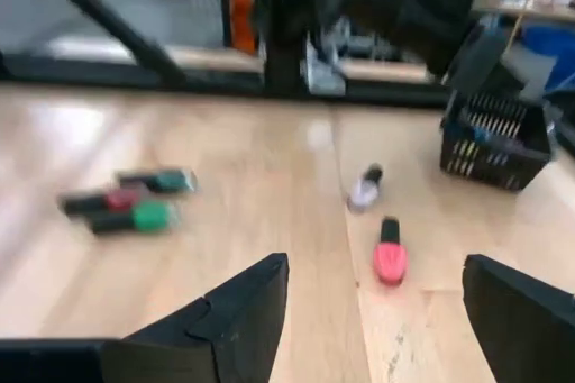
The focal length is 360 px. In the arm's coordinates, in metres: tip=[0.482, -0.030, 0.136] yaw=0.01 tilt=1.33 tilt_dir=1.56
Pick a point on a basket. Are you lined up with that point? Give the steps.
Basket: at (495, 142)
Spot straight below the gripper: below the image
Gap right in the image: about 0.144 m
Gap up in the image: about 0.241 m
Image right, in the arm's axes = (cos(yaw), sin(yaw)) = (cos(0.01), sin(0.01)) = (1.000, 0.010)
Image up, in the arm's axes = (-sin(yaw), cos(yaw)) = (-0.010, 1.000)
Move = gap right * image right + gap up * image up = 0.144 * (1.000, 0.010) + 0.241 * (-0.010, 1.000) = (0.142, 0.242) m
Target = tip + move = (0.482, -0.030) + (0.142, 0.242) = (0.624, 0.212) m
Length of the move = sqrt(0.142^2 + 0.242^2) = 0.281 m
Lined up (within 0.02 m)? 0.281 >= 0.02, so no
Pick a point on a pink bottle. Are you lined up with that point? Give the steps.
Pink bottle: at (389, 261)
Spot straight below the gripper: below the image
Gap right in the image: about 0.036 m
Gap up in the image: about 0.119 m
Image right, in the arm's axes = (cos(yaw), sin(yaw)) = (cos(0.01), sin(0.01)) = (1.000, 0.010)
Image up, in the arm's axes = (-sin(yaw), cos(yaw)) = (-0.010, 1.000)
Move = gap right * image right + gap up * image up = 0.036 * (1.000, 0.010) + 0.119 * (-0.010, 1.000) = (0.035, 0.119) m
Target = tip + move = (0.482, -0.030) + (0.035, 0.119) = (0.517, 0.089) m
Length of the move = sqrt(0.035^2 + 0.119^2) = 0.124 m
Lined up (within 0.02 m)? 0.124 >= 0.02, so no
